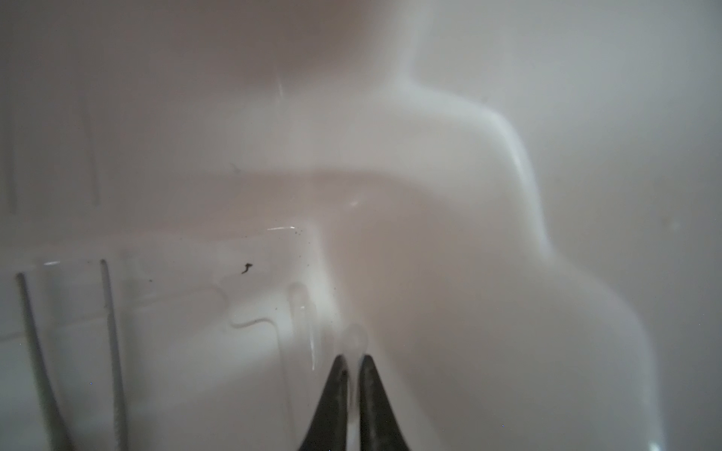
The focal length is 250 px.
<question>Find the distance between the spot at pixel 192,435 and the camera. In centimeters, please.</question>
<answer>10.1 cm</answer>
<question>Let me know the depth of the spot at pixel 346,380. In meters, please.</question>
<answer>0.080 m</answer>
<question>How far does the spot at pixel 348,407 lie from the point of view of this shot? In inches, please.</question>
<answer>3.2 in</answer>
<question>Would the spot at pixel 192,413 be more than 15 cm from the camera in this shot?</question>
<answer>Nope</answer>
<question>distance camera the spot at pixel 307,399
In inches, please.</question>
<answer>5.0 in</answer>
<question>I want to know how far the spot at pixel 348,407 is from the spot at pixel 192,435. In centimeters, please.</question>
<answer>6.9 cm</answer>
